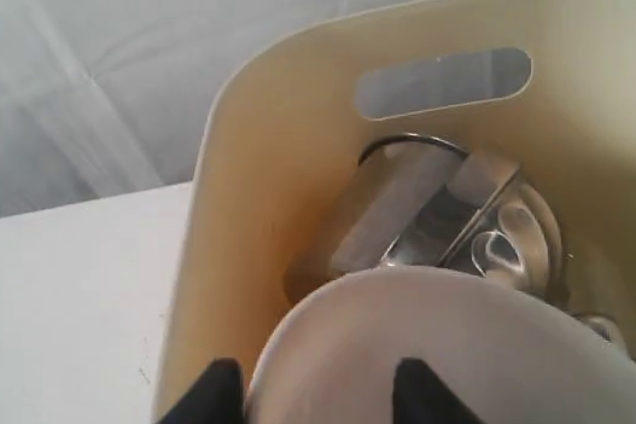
Tell me whether the circle bin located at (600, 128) is left or right of the end effector.
Right.
Question for the scene: gripper goes 9 inches ahead in its facing direction — is the circle bin still beyond it?
No.
